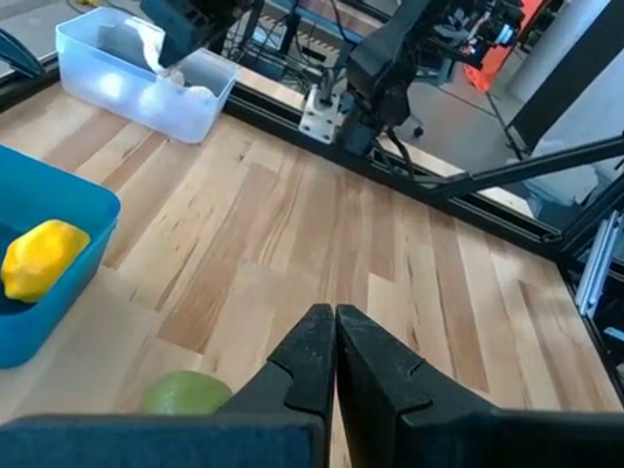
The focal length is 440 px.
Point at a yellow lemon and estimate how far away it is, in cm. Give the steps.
Pixel: (43, 252)
Opposite edges: (7, 294), (65, 224)
Span in pixels = √((65 − 7)² + (294 − 224)²) = 91 px
Physical span ≈ 5.8 cm
Distance = focal length × physical span ÷ span in pixels = 440 × 5.8 ÷ 91 = 28.0 cm
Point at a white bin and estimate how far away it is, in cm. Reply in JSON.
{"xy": [117, 84], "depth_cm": 48.6}
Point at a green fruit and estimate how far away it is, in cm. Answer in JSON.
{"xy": [186, 394], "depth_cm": 26.3}
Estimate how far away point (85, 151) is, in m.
0.444
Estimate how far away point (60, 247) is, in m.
0.293
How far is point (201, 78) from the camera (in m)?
0.587
